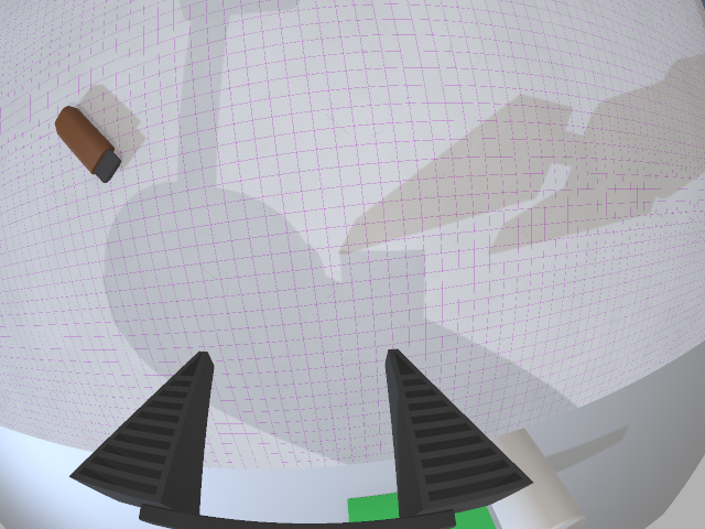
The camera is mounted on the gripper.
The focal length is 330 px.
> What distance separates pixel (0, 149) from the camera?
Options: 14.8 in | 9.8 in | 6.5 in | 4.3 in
4.3 in
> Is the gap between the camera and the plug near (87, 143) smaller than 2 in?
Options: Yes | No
No
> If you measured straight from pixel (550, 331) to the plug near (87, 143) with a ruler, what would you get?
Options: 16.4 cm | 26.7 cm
26.7 cm
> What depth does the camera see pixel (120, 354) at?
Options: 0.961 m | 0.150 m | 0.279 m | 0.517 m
0.150 m
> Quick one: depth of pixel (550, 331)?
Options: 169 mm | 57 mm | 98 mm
169 mm
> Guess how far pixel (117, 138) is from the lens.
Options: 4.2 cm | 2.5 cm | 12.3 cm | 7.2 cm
12.3 cm
